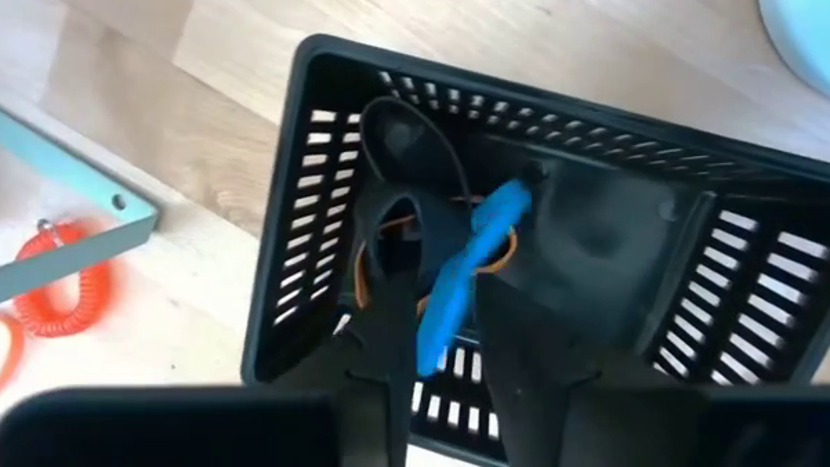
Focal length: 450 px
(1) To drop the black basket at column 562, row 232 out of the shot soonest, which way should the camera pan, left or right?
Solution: left
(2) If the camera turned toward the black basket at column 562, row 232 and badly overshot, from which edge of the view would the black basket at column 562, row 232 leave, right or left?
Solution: left
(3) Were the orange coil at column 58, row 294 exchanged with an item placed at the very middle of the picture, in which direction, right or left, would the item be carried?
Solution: left
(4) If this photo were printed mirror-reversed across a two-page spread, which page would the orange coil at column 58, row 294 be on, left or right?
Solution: right
